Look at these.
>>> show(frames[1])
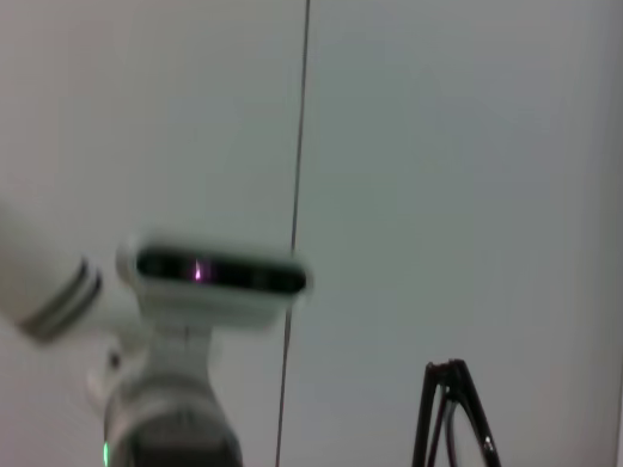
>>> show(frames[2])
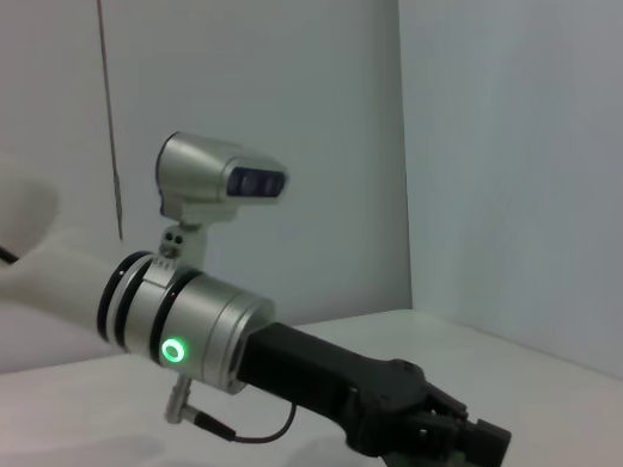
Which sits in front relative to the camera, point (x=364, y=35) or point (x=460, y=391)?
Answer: Point (x=460, y=391) is closer to the camera.
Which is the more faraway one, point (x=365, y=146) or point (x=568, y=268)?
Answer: That would be point (x=365, y=146).
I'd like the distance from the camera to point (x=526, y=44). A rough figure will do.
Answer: It's about 75 centimeters away.
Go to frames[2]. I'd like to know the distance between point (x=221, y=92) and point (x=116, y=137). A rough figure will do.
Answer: Around 13 centimeters, point to point.
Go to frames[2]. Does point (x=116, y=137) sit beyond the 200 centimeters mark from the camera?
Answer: no
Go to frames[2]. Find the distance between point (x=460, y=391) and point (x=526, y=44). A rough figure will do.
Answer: Straight line: 36 centimeters.
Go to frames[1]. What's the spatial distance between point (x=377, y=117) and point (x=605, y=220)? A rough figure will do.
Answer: Around 28 centimeters, point to point.
